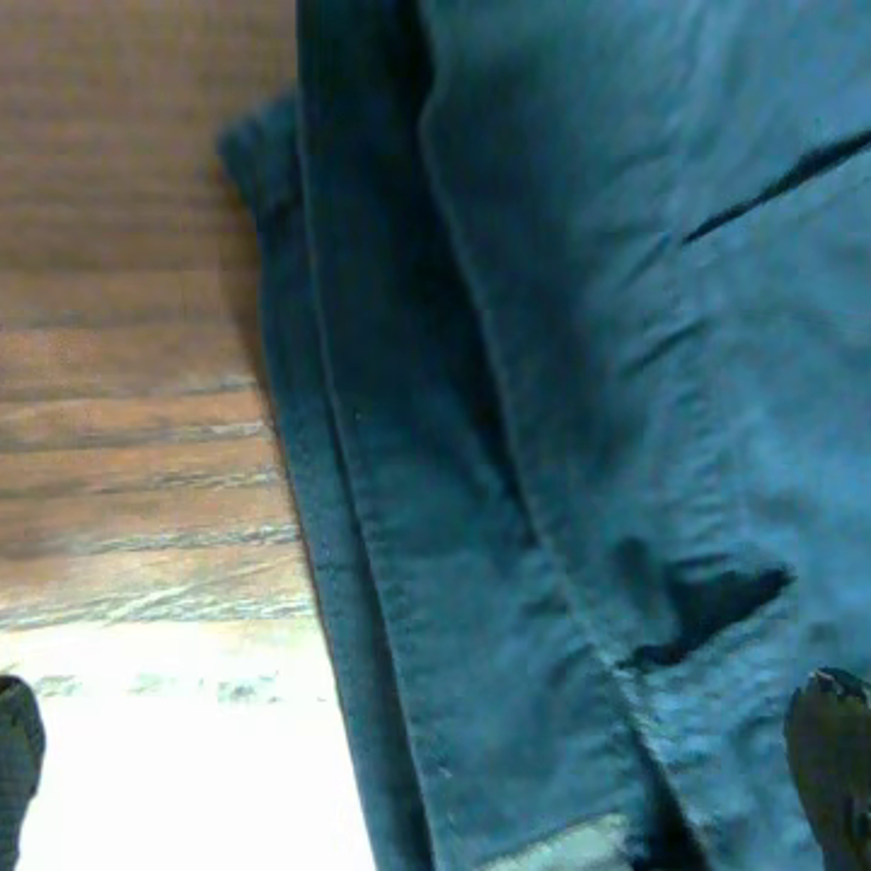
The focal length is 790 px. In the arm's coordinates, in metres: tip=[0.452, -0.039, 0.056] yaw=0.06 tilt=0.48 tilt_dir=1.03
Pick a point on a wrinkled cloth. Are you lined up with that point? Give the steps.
Wrinkled cloth: at (727, 277)
Where the gripper would land: (322, 583)
Gap right in the image: about 0.091 m
Gap up in the image: about 0.065 m
Image right, in the arm's axes = (cos(yaw), sin(yaw)) = (cos(0.06), sin(0.06)) = (0.998, 0.060)
Image up, in the arm's axes = (-sin(yaw), cos(yaw)) = (-0.060, 0.998)
Move = gap right * image right + gap up * image up = 0.091 * (0.998, 0.060) + 0.065 * (-0.060, 0.998) = (0.087, 0.070) m
Goal = tip + move = (0.452, -0.039) + (0.087, 0.070) = (0.539, 0.031) m
Length of the move = sqrt(0.087^2 + 0.070^2) = 0.112 m
Lined up (within 0.02 m)? 0.112 >= 0.02, so no
